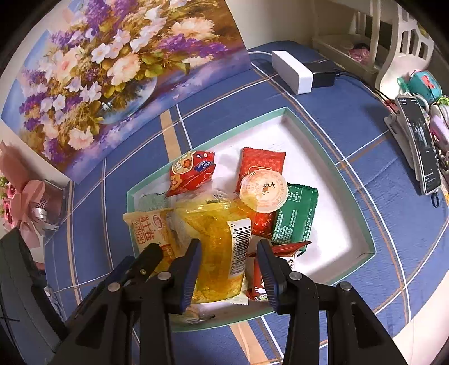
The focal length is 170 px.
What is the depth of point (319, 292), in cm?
6.7
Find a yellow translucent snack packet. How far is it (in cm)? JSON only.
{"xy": [148, 227], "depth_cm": 17.6}
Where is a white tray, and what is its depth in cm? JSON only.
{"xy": [342, 245], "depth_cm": 17.2}
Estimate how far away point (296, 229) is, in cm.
17.1
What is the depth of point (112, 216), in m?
0.298
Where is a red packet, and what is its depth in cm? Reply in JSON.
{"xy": [194, 169], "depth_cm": 20.3}
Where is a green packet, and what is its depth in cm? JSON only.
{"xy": [295, 216], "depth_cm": 17.6}
